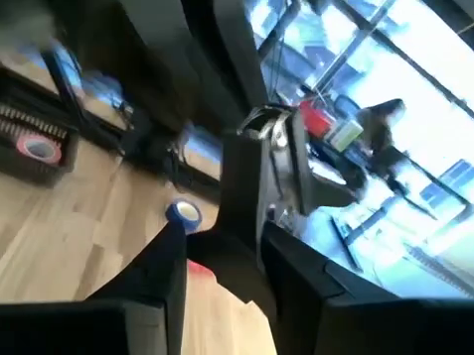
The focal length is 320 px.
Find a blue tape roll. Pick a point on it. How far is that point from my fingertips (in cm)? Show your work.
Where the fingertips would meet: at (226, 231), depth ≈ 10.9 cm
Blue tape roll: at (183, 211), depth ≈ 53.5 cm
Forward = object depth − fingertip depth = 53.5 − 10.9 = 42.6 cm
Right of the fingertips ≈ -3.1 cm
Down from the fingertips ≈ 4.0 cm
Straight-line distance = √(forward² + right² + down²) = √(42.6² + (-3.1)² + 4.0²) = 42.9 cm
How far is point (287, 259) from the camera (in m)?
0.07
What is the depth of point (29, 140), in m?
0.43
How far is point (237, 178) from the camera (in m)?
0.09
